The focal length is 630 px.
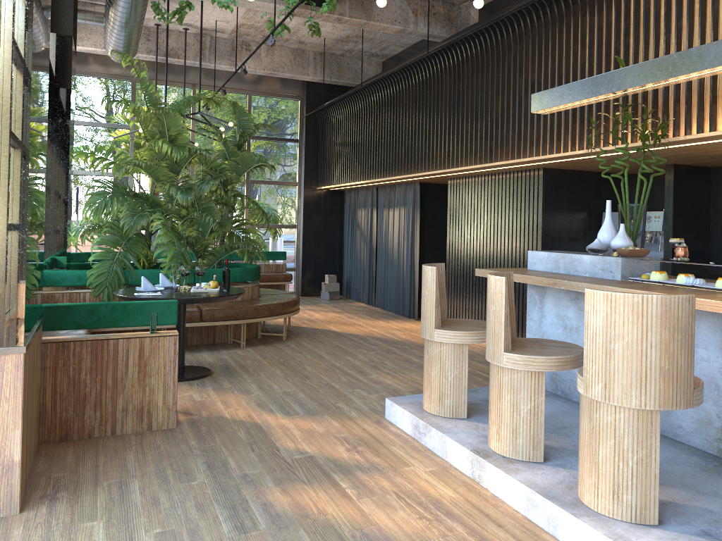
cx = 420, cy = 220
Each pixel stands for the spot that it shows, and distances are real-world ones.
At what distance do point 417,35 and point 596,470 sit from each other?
688cm

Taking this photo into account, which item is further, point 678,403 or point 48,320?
point 48,320

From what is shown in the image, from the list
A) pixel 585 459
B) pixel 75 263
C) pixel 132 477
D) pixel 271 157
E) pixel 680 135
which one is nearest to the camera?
pixel 585 459

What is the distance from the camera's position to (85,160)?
745 centimetres

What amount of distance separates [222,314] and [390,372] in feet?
6.63

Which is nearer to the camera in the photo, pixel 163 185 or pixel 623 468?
pixel 623 468

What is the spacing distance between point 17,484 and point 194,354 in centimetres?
358

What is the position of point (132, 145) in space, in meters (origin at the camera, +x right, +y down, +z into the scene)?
(-4.86, -1.27, 10.56)

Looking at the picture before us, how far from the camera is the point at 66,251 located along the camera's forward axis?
6.47 m

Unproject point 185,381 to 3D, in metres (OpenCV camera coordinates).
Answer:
(-2.02, 1.38, 5.37)

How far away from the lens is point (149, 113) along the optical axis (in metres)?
7.17

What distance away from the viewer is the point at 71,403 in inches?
153

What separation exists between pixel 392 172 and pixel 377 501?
6142mm

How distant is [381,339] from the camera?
24.8ft

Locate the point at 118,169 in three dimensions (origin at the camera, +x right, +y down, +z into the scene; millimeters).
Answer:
(-3326, -562, 6878)

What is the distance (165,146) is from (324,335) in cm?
289

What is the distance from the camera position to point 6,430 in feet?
9.46

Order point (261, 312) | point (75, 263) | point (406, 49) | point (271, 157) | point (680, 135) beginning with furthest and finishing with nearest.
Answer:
point (271, 157) > point (406, 49) > point (75, 263) > point (261, 312) > point (680, 135)

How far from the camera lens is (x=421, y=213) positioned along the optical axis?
30.8 feet

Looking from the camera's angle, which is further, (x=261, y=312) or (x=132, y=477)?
(x=261, y=312)

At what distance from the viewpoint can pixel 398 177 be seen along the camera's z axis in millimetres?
8592

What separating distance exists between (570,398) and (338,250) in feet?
26.3

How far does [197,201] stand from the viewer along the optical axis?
780cm
